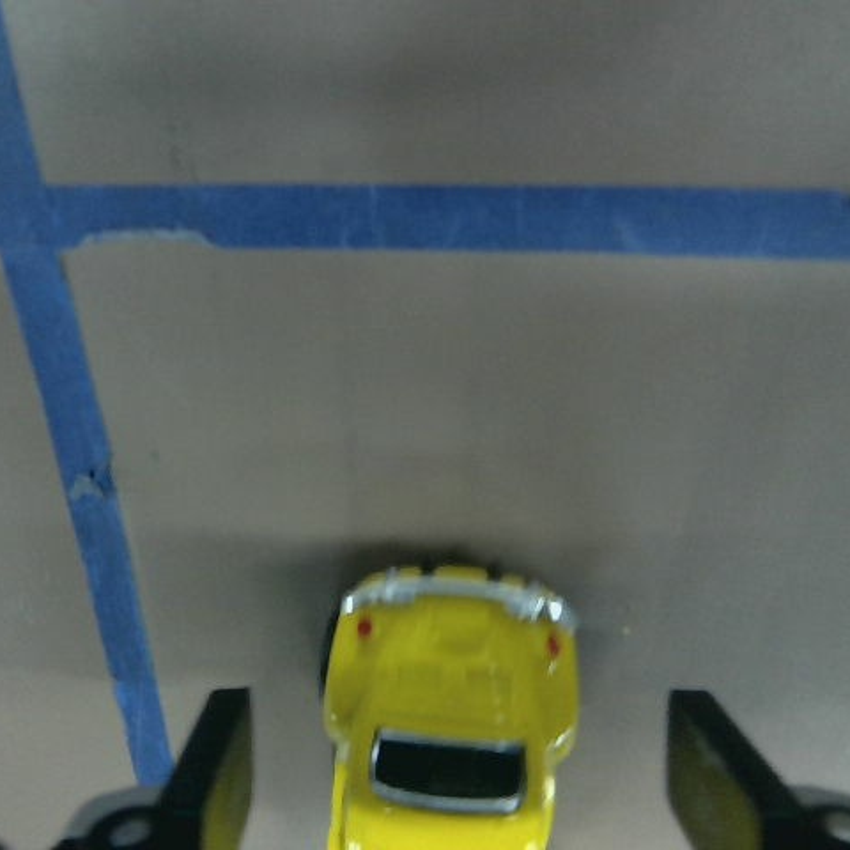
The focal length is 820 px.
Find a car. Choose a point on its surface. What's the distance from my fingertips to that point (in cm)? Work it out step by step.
Where the fingertips would meet: at (454, 722), depth ~ 16.0 cm
Car: at (450, 659), depth ~ 14.9 cm
Ahead = object depth - fingertip depth = 14.9 - 16.0 = -1.1 cm
Right of the fingertips ~ -0.2 cm
Down from the fingertips ~ -1.6 cm
Distance = sqrt(ahead**2 + right**2 + down**2) = sqrt((-1.1)**2 + (-0.2)**2 + (-1.6)**2) = 2.0 cm
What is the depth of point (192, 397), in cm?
15.9
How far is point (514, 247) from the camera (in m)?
0.140
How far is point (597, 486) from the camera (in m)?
0.162
